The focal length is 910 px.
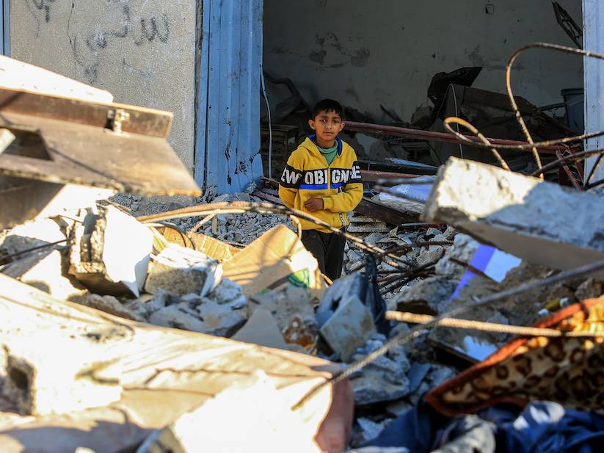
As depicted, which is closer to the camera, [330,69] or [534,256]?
[534,256]

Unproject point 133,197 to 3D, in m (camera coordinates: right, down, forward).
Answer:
(-1.57, -0.27, 8.63)

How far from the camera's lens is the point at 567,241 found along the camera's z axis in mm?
3052

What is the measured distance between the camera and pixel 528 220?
3054 mm

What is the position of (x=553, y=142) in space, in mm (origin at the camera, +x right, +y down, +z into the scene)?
(1006, -338, 3631)

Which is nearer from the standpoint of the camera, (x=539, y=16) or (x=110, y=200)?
(x=110, y=200)

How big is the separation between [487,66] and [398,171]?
4815 millimetres

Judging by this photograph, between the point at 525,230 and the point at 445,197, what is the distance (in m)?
0.30

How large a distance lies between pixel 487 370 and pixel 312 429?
0.58 metres

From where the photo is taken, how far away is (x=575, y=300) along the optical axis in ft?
11.1

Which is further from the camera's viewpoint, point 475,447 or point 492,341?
point 492,341

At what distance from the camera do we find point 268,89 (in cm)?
1320

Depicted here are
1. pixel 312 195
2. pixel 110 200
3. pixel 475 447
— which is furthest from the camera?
pixel 110 200

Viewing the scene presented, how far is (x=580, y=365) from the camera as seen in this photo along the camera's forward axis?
9.31ft

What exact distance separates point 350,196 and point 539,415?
323cm

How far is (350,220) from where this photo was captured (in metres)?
7.73

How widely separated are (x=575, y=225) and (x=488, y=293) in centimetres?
68

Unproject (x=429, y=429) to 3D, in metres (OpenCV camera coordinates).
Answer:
(0.40, 0.64, 2.85)

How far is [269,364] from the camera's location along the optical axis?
3.05m

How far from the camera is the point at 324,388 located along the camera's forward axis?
2.89 m

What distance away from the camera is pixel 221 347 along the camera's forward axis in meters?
3.20

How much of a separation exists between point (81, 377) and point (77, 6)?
272 inches

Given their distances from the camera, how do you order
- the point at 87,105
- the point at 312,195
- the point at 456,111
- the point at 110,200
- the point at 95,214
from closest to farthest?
the point at 87,105, the point at 95,214, the point at 312,195, the point at 110,200, the point at 456,111
